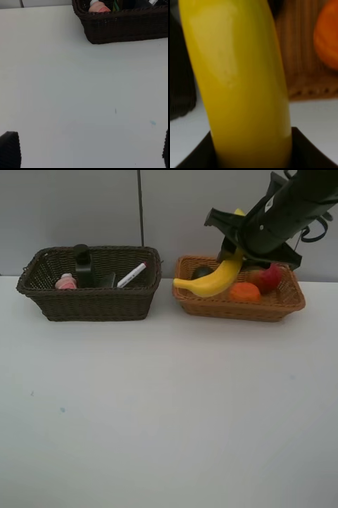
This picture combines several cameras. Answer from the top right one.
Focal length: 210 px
Find the distance between the surface at [289, 36] and the camera. Answer in mm. Return JSON.

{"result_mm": 314}

How far off is the surface at [314, 82] from whoever took this picture? Answer in mm. Return JSON.

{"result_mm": 272}

Estimate the distance from the camera to the orange @ [337, 34]. Answer in mm. Return JSON.

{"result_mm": 224}

Is the surface at [337, 81] more in the foreground than the surface at [335, 39]? Return JSON.

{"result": false}

